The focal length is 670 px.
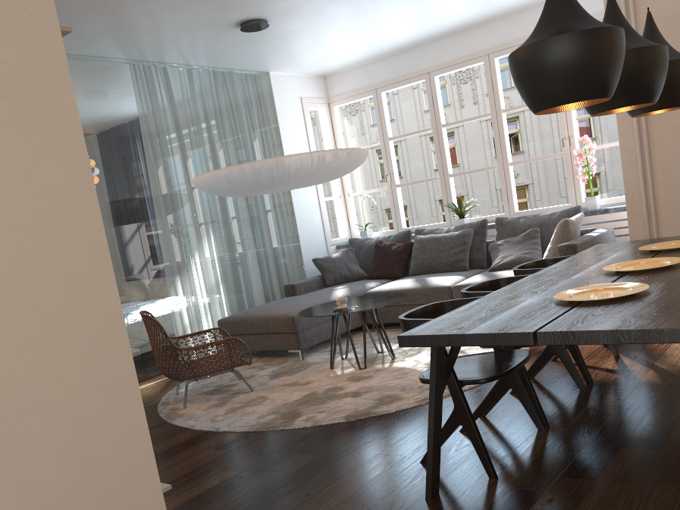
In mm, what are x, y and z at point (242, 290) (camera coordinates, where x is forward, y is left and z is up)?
(6744, 976, -361)

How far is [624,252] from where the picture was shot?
3.82m

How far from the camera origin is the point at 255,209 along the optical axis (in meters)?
7.00

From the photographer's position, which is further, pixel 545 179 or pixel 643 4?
pixel 545 179

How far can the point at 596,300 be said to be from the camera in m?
2.53

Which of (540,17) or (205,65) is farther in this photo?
(205,65)

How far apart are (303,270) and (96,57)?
3.00 meters

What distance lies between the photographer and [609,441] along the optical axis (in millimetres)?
2859

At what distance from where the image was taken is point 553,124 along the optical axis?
59.7 m

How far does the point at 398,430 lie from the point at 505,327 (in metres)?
1.35

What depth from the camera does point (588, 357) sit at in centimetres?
425

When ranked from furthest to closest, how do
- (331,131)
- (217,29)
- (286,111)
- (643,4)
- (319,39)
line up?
(331,131)
(286,111)
(319,39)
(217,29)
(643,4)

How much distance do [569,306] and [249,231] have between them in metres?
4.76

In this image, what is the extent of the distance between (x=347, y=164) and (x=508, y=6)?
248 centimetres

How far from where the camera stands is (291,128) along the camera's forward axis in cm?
758

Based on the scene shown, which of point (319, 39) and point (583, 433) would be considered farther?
point (319, 39)

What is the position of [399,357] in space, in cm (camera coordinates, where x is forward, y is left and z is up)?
(511, -46, -79)

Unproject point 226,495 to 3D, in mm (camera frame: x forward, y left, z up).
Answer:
(2978, 518, -1096)

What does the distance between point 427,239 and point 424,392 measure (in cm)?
286

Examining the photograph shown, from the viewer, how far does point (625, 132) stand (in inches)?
209

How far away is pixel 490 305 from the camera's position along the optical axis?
2.83 metres

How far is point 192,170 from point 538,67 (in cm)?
450

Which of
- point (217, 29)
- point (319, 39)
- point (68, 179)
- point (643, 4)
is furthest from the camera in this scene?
point (319, 39)
